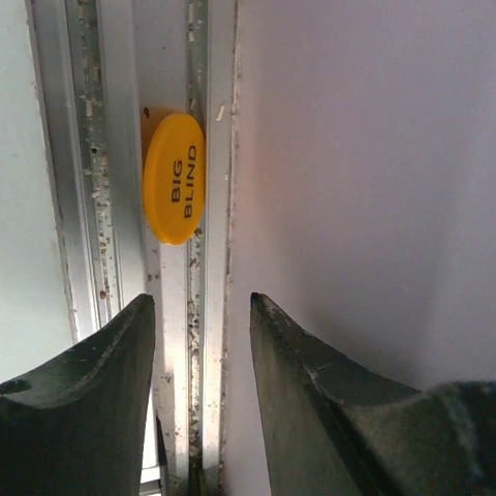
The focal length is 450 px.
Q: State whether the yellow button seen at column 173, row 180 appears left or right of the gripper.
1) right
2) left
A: 2)
